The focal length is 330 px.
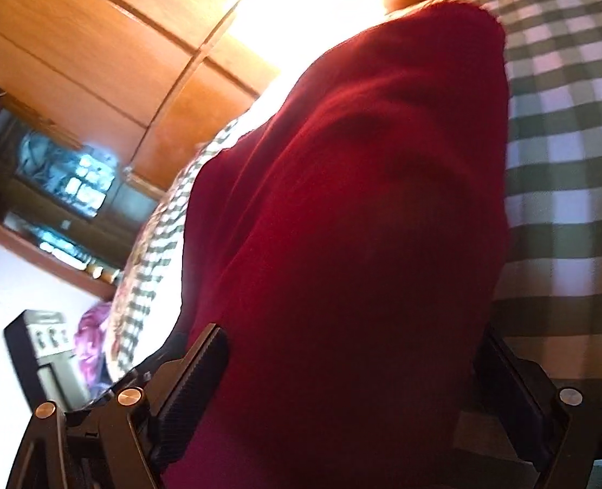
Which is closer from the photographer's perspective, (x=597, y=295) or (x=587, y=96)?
(x=597, y=295)

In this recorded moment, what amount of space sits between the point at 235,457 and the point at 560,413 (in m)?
0.10

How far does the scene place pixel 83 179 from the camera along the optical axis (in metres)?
2.73

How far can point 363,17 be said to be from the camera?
1.234 feet

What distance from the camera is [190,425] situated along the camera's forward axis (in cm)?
8.3

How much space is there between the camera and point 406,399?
0.288 ft

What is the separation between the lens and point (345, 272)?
0.302ft

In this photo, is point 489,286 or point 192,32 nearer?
point 489,286

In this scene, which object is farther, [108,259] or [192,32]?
[108,259]

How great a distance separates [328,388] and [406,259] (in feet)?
0.14

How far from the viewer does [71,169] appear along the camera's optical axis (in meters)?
2.65

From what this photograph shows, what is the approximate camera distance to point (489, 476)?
0.08 metres

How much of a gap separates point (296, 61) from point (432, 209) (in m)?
0.50

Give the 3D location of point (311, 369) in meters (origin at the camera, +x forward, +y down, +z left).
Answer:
(0.092, 0.036, -0.002)

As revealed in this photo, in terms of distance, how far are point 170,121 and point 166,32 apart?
11.51 inches

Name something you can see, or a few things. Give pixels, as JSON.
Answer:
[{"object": "dark red garment", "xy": [362, 204]}]

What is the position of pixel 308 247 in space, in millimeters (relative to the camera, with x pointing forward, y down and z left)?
(99, 1, -2)

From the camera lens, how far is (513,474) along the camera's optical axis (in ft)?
0.24
